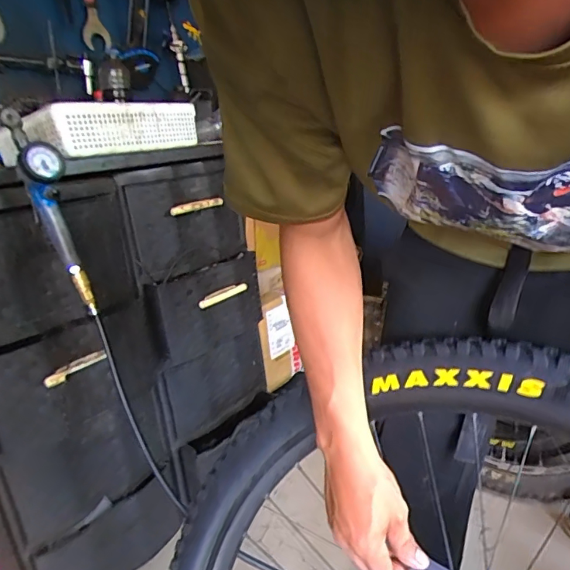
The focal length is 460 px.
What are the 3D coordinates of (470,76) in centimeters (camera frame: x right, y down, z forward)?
(9.1, -10.3, 22.7)

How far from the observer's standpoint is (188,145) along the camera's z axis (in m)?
0.972

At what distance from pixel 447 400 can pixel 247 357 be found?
74.5 cm

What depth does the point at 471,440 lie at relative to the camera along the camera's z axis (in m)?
0.538

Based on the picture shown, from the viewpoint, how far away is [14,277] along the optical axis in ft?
2.421

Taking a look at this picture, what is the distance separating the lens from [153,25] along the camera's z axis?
1237 mm

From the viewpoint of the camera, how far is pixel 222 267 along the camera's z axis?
3.455 feet

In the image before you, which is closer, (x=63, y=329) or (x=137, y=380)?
(x=63, y=329)

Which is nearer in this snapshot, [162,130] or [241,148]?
[241,148]

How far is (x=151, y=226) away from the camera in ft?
3.135

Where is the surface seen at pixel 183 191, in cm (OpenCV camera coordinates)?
(-22.0, -20.4, 100.1)

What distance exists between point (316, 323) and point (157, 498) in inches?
30.06

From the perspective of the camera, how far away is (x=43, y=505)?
2.706ft

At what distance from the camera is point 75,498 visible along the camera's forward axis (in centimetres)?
87.2

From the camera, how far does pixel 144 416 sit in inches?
38.27

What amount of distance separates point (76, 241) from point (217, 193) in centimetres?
41.2

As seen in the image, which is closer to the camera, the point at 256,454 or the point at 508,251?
the point at 508,251

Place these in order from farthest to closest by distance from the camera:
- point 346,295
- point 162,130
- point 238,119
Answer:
point 162,130 > point 346,295 > point 238,119

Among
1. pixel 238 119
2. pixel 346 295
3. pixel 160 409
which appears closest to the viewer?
pixel 238 119

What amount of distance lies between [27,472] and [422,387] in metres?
0.672

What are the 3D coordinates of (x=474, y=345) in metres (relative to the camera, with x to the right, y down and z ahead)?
(0.201, 0.064, 0.489)

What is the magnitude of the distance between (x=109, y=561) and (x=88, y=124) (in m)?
0.850

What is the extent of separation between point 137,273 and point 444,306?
62.6 centimetres
